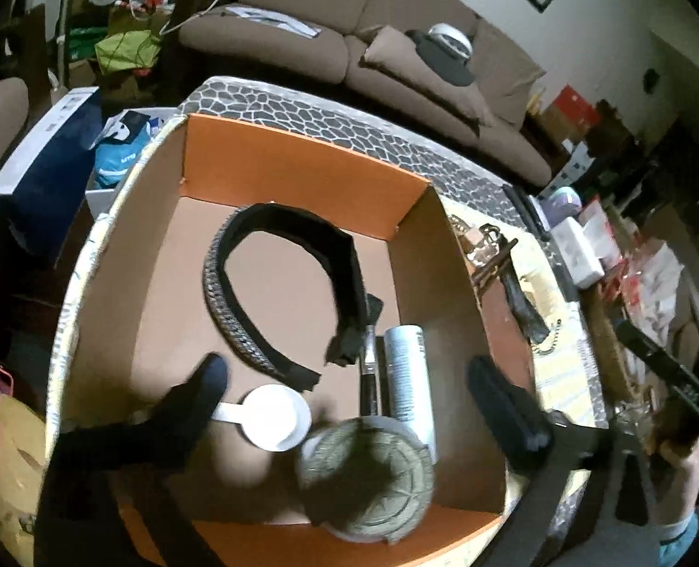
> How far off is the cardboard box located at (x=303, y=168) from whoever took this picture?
Roughly 9.4 inches.
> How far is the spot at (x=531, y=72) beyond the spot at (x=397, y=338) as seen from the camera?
Roughly 35.5 inches.
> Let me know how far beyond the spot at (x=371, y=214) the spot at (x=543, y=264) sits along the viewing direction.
Roughly 9.5 inches.
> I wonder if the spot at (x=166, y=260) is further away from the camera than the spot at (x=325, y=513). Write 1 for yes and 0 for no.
1
